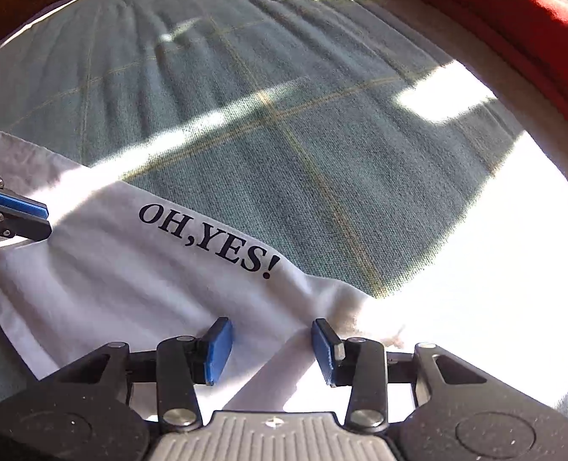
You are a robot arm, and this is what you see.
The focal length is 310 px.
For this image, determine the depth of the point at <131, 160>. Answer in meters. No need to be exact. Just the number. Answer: 0.20
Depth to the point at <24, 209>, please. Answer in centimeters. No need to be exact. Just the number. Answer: 15
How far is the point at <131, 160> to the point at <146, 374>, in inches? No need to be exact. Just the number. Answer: 7
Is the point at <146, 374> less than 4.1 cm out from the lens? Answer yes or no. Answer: No.
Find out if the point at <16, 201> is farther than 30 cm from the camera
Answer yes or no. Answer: No.
